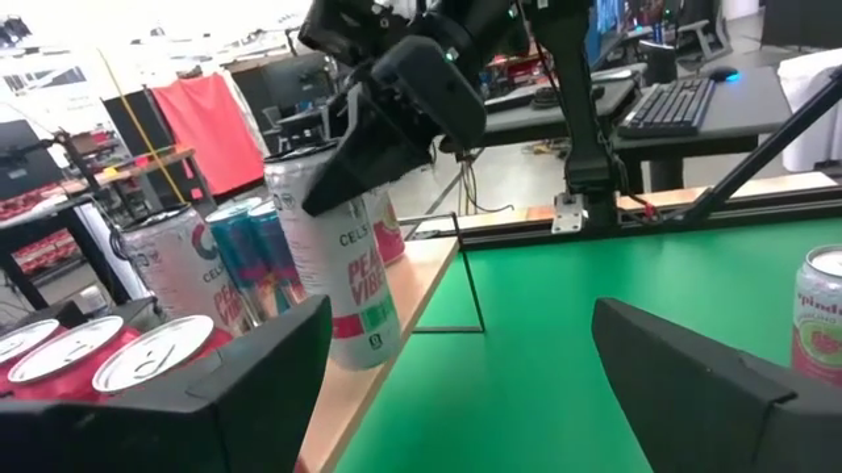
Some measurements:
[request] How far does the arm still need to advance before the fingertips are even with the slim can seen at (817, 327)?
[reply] about 21.2 cm
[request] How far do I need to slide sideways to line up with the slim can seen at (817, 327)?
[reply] 31.8 cm right
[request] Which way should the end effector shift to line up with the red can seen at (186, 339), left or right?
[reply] left
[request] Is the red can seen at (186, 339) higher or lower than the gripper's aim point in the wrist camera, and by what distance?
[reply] 6.0 cm down
